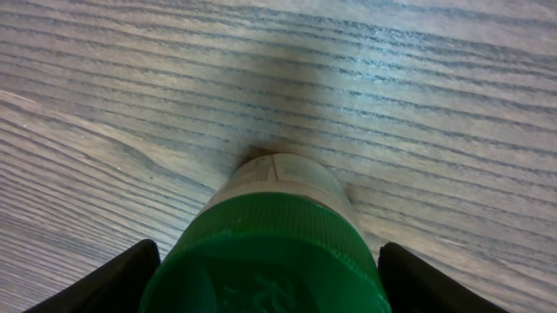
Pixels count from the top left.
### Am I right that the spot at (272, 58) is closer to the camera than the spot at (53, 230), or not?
Yes

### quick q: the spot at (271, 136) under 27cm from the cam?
Yes

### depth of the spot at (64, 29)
14.1cm

